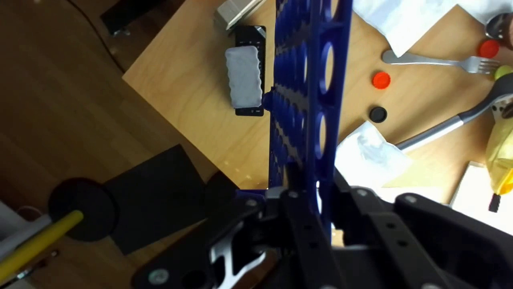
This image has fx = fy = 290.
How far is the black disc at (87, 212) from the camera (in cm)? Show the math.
True size: about 34.3 cm
Edge pixels: (59, 184), (108, 234)
Apparent size = sqrt((108 - 59)^2 + (234 - 184)^2) = 70 px
Distance = focal length * true size / apparent size = 290 * 34.3 / 70 = 142.1 cm
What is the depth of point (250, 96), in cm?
52.4
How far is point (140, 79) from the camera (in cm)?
57.3
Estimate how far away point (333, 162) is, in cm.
13.8
